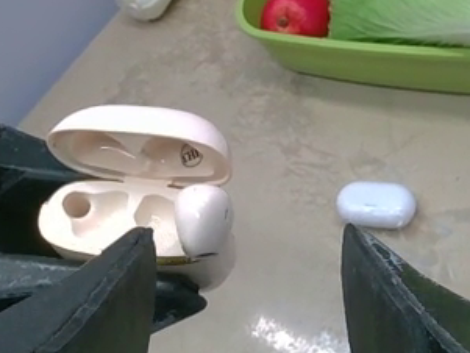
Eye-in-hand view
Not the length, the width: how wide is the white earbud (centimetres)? 1.5 cm
